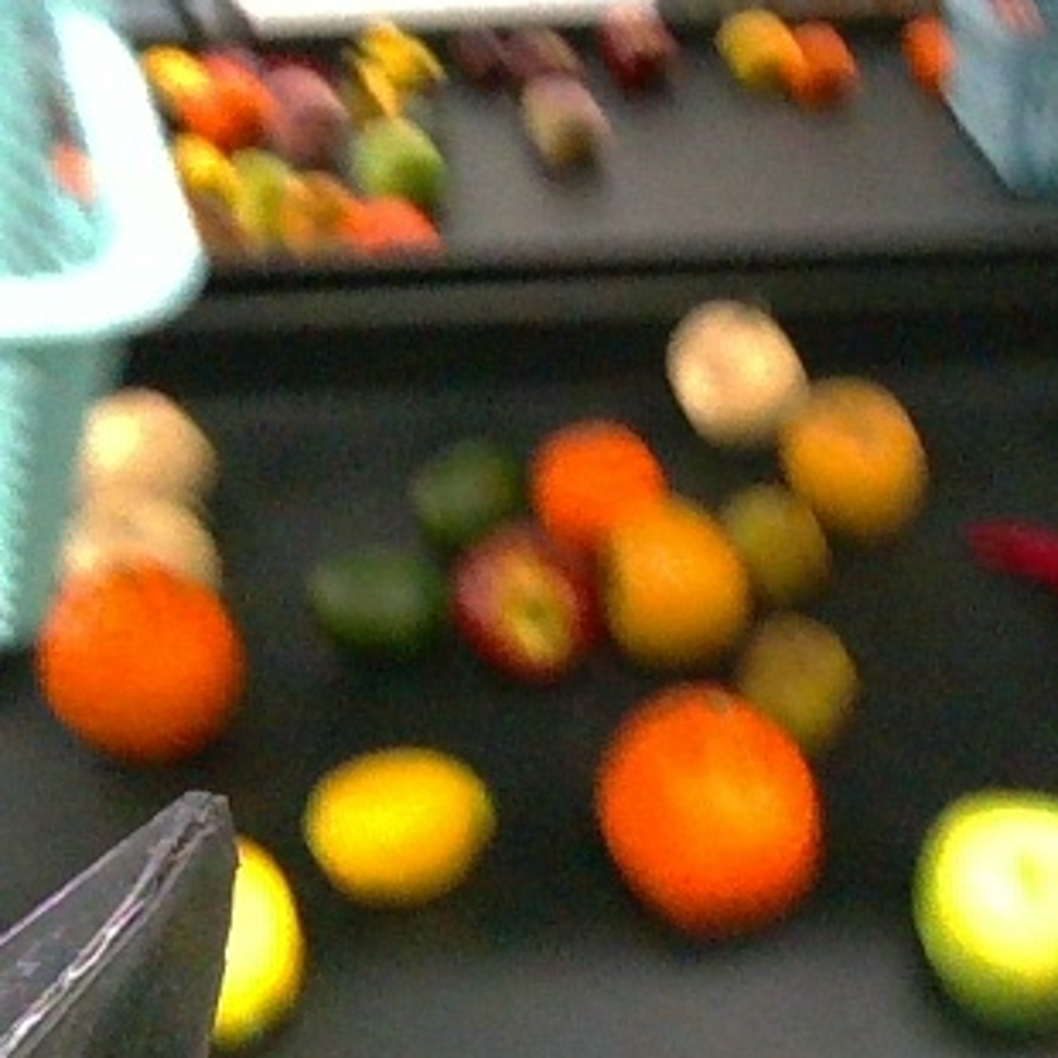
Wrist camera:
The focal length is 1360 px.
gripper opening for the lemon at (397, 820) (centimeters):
9
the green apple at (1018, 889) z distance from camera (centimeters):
56
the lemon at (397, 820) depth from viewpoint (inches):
24
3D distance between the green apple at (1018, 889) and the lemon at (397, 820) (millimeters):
273
